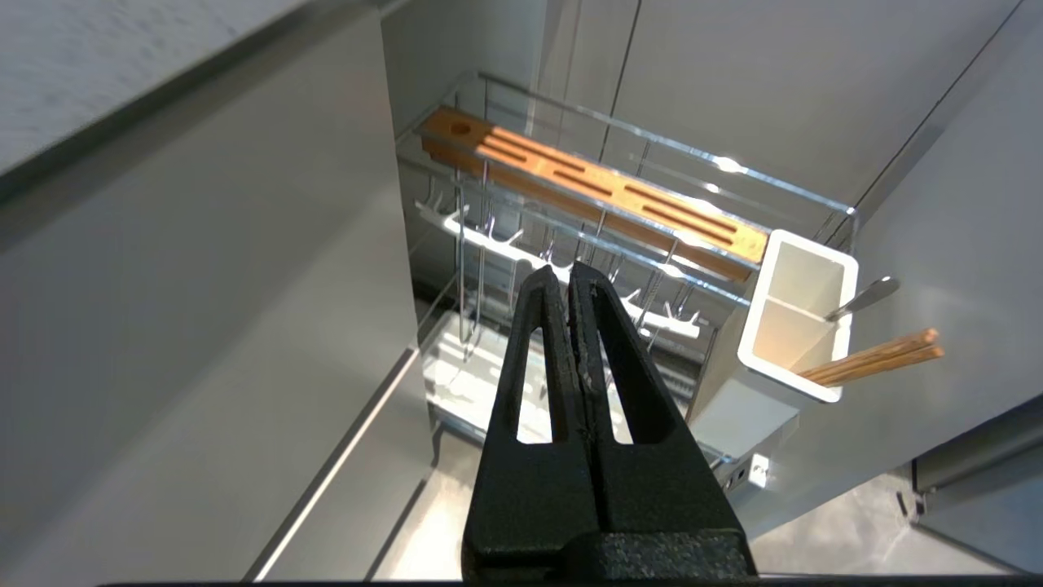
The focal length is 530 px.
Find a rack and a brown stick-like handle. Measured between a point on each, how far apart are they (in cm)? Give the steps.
Rack: at (606, 235), depth ~ 53.4 cm
Brown stick-like handle: at (932, 351), depth ~ 32.2 cm
Gap across the image ~ 19.6 cm
Depth gap = 53.4 - 32.2 = 21.2 cm
Straight-line distance = sqrt(gap across the image**2 + depth gap**2) = sqrt(19.6**2 + 21.2**2) = 28.9 cm
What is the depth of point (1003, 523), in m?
0.789
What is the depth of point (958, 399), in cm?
31.0
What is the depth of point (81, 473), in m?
0.230
